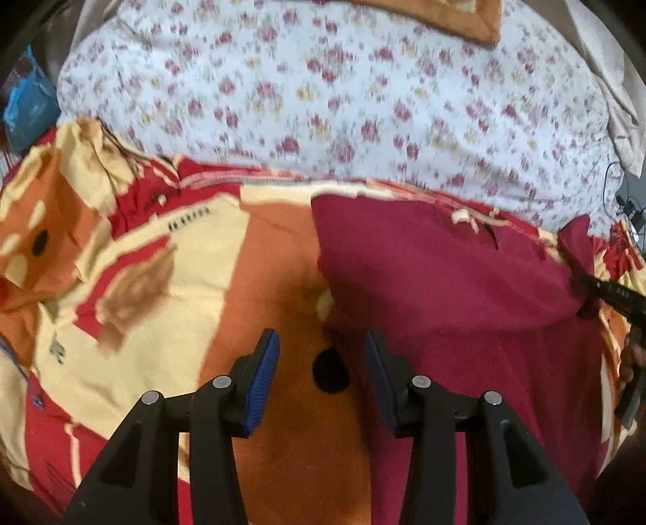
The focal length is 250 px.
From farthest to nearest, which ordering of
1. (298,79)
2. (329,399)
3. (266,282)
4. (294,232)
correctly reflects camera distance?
1. (298,79)
2. (294,232)
3. (266,282)
4. (329,399)

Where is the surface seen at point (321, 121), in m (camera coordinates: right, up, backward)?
(-0.002, 0.205, -0.299)

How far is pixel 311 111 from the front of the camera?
0.293 m

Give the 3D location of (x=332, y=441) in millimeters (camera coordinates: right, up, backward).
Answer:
(5, -104, -125)

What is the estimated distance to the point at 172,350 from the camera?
14.7 centimetres

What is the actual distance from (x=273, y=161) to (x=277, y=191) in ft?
0.196

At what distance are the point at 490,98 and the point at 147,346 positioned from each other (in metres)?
0.583

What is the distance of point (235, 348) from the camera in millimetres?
160

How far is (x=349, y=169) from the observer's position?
0.334m

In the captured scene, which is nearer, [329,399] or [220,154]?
[329,399]

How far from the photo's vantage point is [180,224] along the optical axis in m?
0.239

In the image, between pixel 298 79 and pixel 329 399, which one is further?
pixel 298 79

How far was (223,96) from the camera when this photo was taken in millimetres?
278

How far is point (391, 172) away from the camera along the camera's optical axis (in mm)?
335

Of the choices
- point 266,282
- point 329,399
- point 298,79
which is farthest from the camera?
point 298,79

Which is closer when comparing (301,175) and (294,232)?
(294,232)

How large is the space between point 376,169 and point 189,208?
0.851ft

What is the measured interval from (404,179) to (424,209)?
0.259 feet

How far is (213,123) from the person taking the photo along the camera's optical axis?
0.292 metres

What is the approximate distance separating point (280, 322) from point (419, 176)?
0.982 feet

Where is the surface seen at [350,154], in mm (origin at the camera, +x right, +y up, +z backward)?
(38, 164, -322)

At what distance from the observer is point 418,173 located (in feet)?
1.098

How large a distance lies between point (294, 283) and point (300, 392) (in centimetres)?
9.0
